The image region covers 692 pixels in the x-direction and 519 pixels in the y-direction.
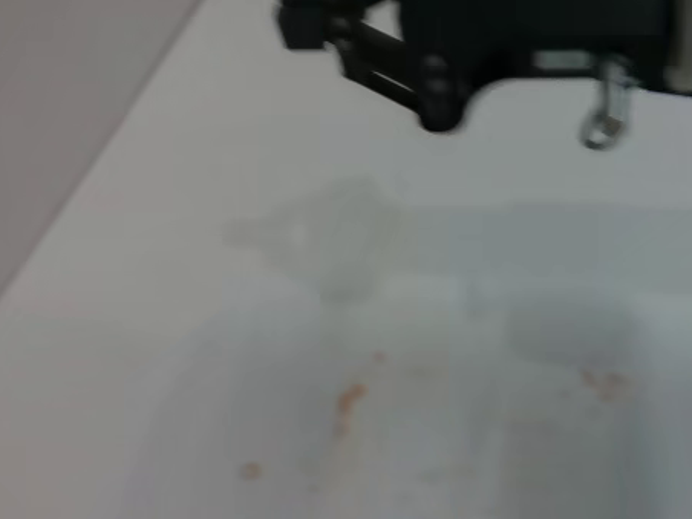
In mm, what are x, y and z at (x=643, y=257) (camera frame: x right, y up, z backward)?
(142, 1, -454)

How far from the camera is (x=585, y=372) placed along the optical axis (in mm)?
409

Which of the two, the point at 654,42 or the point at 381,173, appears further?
the point at 381,173

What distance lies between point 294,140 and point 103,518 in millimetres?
257

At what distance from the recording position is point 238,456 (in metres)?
0.395

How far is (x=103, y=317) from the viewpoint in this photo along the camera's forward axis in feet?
1.519

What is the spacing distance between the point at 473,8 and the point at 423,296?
16.7cm

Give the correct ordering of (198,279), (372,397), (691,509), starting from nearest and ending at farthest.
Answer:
(691,509), (372,397), (198,279)

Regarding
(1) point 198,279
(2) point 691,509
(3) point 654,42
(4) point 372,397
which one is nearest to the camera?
(3) point 654,42

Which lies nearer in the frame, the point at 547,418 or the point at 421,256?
the point at 547,418

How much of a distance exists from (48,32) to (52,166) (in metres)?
0.072

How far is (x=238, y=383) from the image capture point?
423 mm

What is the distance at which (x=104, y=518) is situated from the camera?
380 millimetres

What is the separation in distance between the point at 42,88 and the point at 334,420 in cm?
25.4

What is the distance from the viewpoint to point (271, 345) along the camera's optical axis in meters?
0.438

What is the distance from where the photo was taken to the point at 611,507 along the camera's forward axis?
0.361 m

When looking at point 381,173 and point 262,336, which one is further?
point 381,173

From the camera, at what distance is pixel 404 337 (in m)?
0.433

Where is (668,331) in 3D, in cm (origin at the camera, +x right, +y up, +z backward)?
(14.2, -3.2, -42.0)

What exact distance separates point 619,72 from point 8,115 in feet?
1.028

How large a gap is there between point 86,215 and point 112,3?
0.141 meters

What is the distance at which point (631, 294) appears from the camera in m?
0.438

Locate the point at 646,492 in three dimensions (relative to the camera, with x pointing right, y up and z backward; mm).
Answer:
(116, -90, -365)
